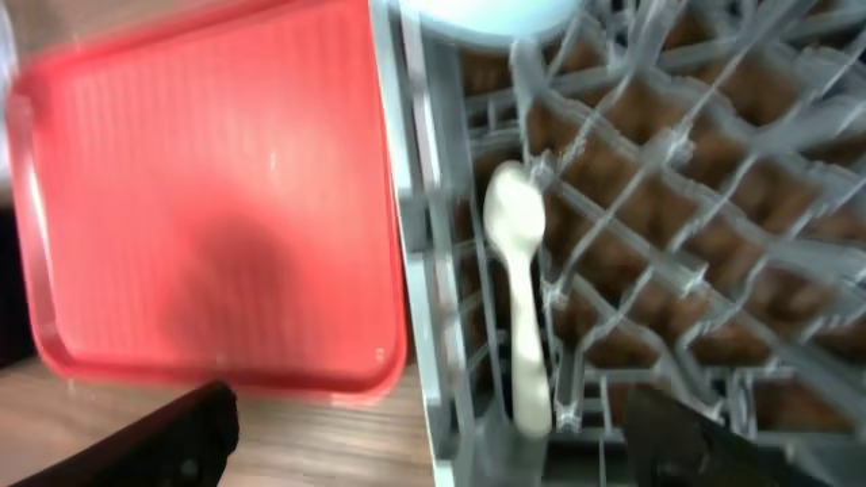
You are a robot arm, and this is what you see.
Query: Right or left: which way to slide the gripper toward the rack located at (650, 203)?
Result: right
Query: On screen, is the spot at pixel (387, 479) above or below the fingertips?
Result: below
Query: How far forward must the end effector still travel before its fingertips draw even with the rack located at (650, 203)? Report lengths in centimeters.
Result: 16.5
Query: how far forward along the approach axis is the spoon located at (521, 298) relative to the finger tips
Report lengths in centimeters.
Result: 14.4
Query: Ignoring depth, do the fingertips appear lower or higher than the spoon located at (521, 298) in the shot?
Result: lower
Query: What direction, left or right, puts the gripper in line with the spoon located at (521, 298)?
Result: right
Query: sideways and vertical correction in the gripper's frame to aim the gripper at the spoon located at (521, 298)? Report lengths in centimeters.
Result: right by 5.2, down by 6.2
